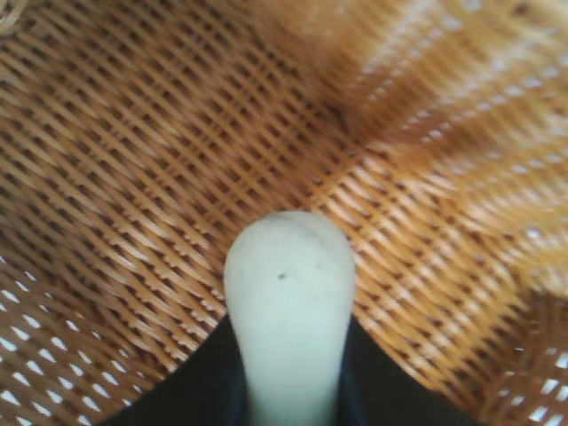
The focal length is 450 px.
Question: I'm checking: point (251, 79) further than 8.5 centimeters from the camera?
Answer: yes

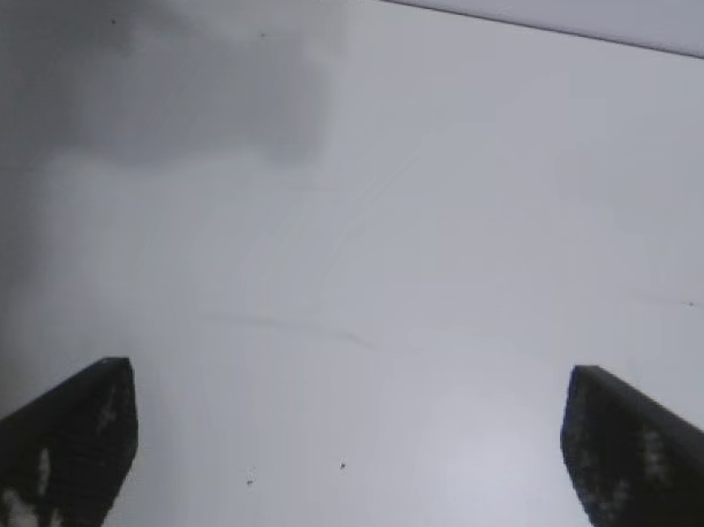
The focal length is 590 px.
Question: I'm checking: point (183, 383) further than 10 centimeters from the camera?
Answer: yes

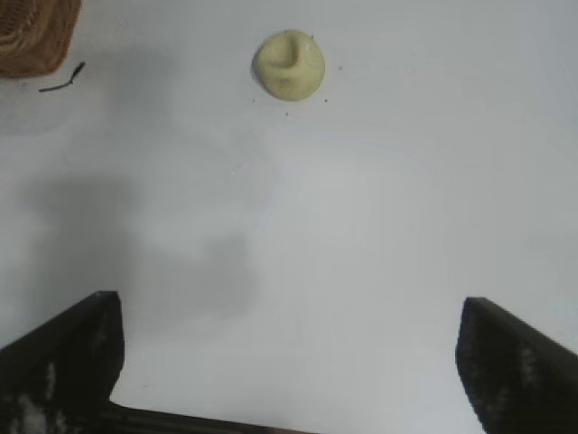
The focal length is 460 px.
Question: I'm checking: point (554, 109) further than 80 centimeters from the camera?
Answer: no

